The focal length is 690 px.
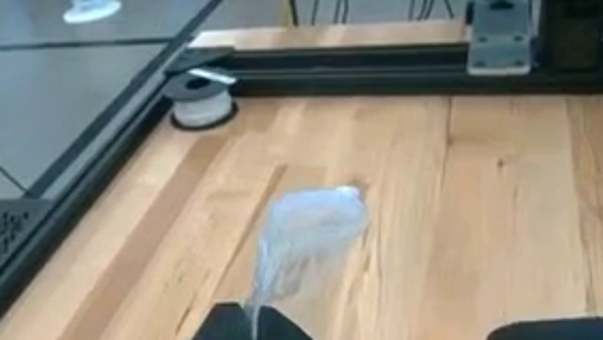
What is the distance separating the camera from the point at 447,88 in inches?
25.68

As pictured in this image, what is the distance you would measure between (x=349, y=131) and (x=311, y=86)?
8.6 cm

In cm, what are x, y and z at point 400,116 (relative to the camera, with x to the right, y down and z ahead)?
(8.3, -4.5, 63.1)

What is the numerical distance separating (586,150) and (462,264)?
0.164 meters

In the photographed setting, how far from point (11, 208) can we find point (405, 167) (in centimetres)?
53.7

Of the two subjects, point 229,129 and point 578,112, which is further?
point 229,129

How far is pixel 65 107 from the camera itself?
2597 mm

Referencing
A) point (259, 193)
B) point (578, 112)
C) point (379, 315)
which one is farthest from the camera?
point (578, 112)

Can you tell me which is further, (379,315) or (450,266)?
(450,266)

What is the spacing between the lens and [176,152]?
0.622 m

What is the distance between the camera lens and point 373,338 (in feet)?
1.335

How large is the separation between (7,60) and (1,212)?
2552 millimetres

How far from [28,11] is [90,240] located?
3.628 metres

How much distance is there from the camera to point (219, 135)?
64.2 centimetres

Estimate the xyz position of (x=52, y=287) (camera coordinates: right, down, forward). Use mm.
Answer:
(-179, 84, 473)

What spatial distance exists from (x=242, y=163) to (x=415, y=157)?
0.140 metres

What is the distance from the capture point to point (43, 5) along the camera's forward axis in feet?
12.431

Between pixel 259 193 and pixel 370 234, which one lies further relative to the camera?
pixel 259 193

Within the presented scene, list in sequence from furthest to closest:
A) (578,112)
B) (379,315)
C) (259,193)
(578,112) → (259,193) → (379,315)

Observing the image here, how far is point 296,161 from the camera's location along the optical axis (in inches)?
23.05

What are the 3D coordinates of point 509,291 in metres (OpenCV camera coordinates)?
(0.122, 0.073, 0.432)

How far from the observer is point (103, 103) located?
259.1 centimetres

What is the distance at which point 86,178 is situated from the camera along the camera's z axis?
0.569 metres
